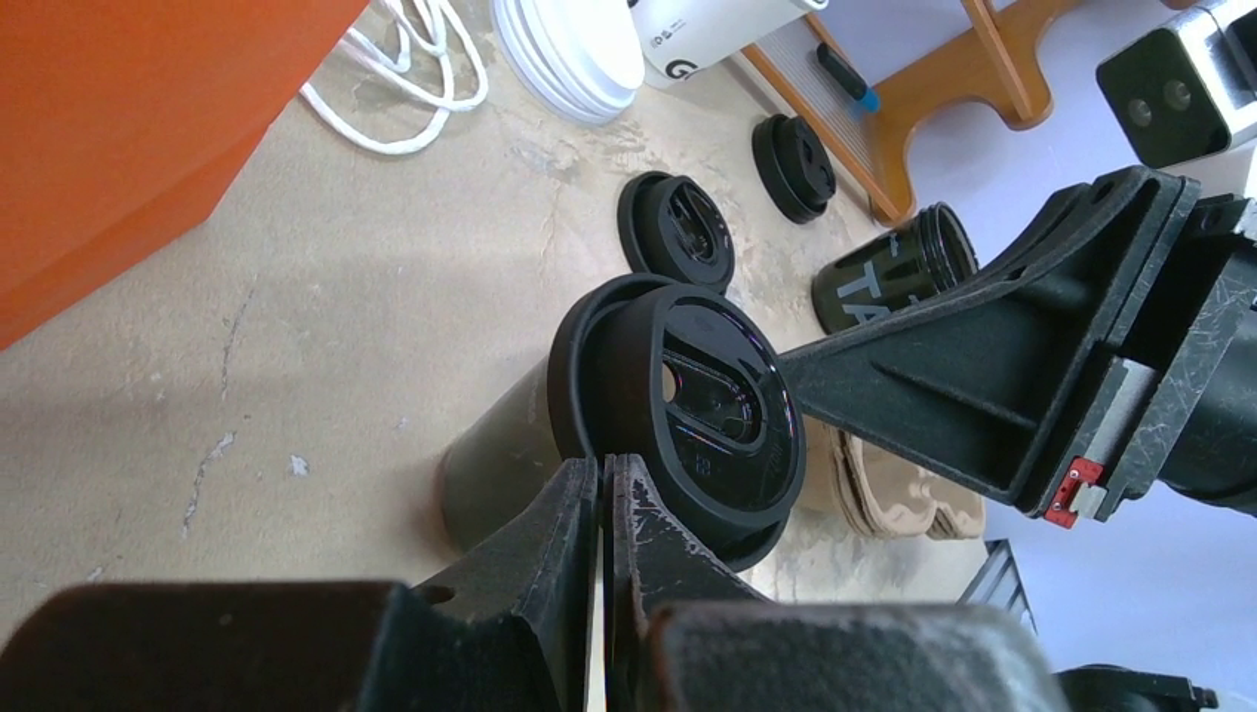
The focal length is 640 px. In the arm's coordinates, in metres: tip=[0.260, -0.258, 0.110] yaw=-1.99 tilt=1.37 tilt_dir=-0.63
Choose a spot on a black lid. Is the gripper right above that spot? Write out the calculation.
Black lid: pixel (673, 230)
Spot straight below the gripper: (398, 529)
Gap right in the image ≈ 0.117 m
Gap up in the image ≈ 0.174 m
Image right, in the arm's axes = (cos(yaw), sin(yaw)) = (cos(-1.99), sin(-1.99)) = (-0.407, -0.913)
Image up, in the arm's axes = (-sin(yaw), cos(yaw)) = (0.913, -0.407)
Move = gap right · image right + gap up · image up = 0.117 · (-0.407, -0.913) + 0.174 · (0.913, -0.407) = (0.111, -0.178) m
Goal = tip + move = (0.260, -0.258) + (0.111, -0.178) = (0.371, -0.436) m
Distance to move = √(0.111² + (-0.178)²) = 0.210 m
Lined up (within 0.02 m)? 0.210 ≥ 0.02, so no
